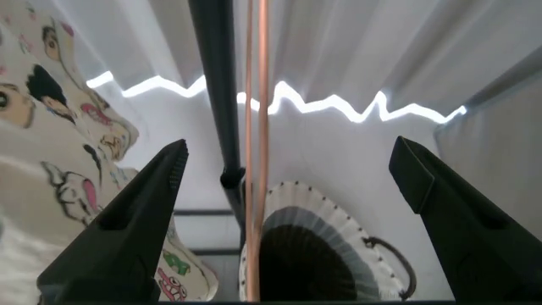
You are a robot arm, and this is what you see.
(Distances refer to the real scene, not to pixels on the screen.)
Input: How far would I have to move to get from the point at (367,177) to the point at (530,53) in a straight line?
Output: 67.5 cm
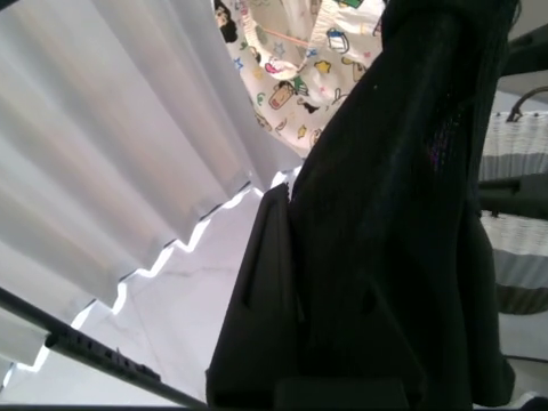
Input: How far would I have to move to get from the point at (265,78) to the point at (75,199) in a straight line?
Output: 88.7 cm
